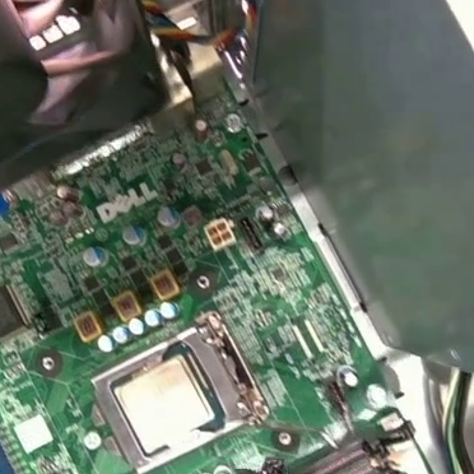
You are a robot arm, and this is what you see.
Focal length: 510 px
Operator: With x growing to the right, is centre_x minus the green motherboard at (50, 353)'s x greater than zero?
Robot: yes
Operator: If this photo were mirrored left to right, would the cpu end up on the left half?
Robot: no
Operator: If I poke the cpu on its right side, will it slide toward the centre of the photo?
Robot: no
